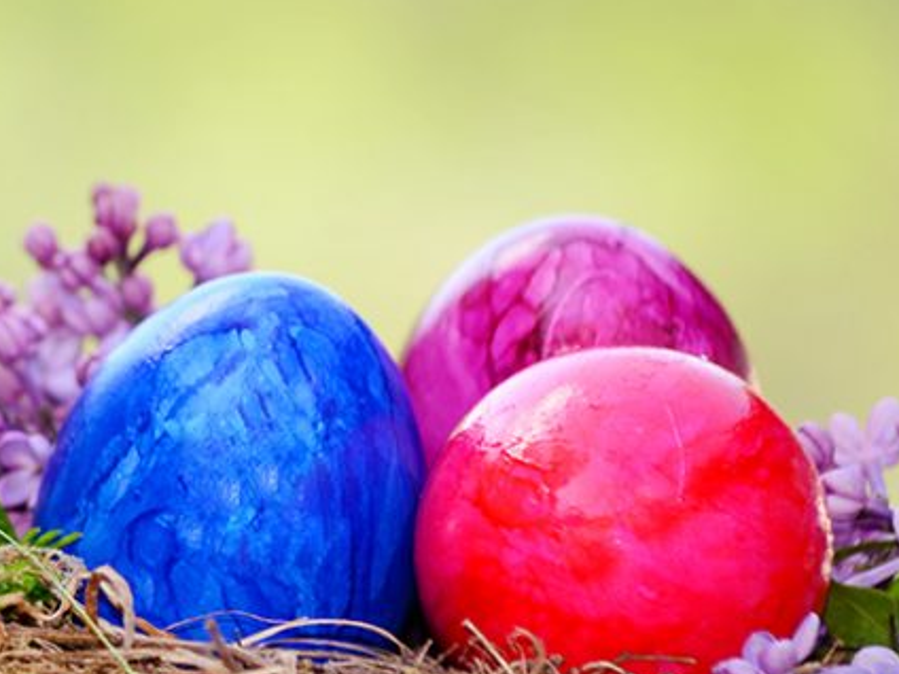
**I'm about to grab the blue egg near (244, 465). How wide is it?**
approx. 43 mm

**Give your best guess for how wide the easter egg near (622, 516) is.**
approx. 45 mm

